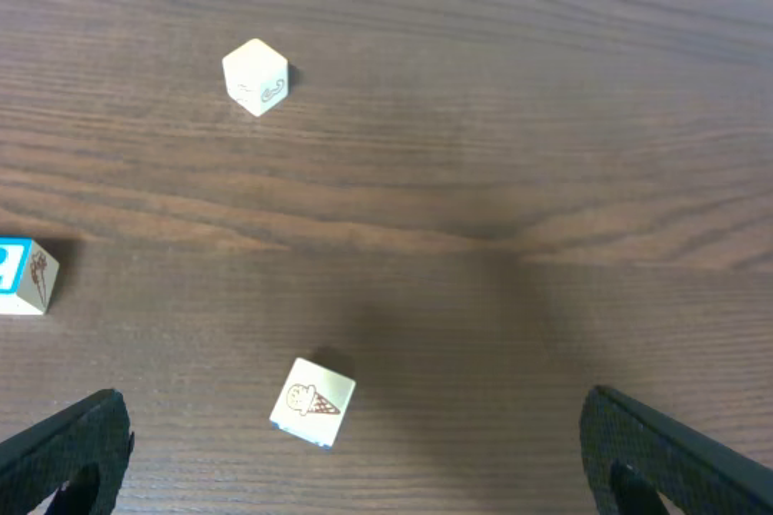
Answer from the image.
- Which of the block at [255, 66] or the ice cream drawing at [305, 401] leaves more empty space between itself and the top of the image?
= the ice cream drawing
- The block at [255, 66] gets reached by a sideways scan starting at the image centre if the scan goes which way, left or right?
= left
